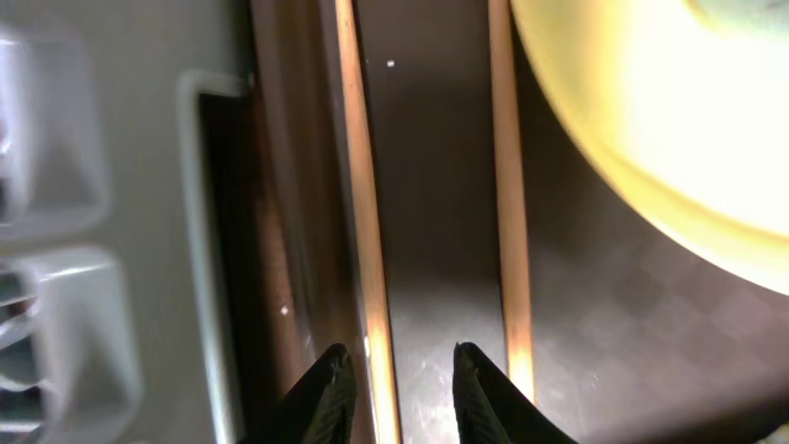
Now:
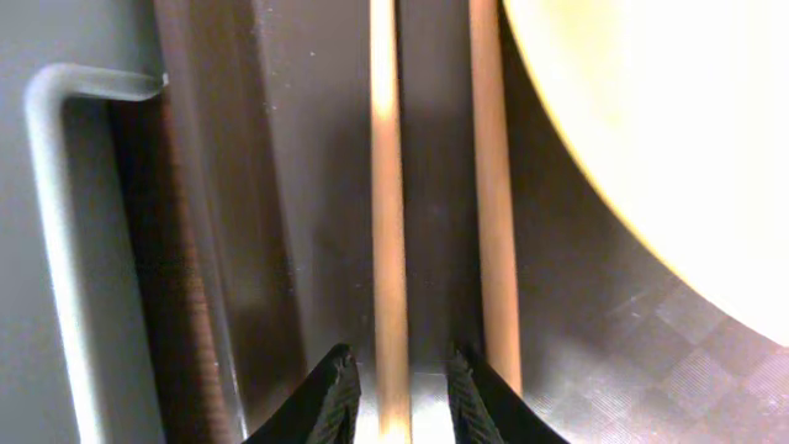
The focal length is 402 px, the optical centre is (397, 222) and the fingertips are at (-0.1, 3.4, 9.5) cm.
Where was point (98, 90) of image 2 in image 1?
[213, 90]
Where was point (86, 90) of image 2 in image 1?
[207, 88]
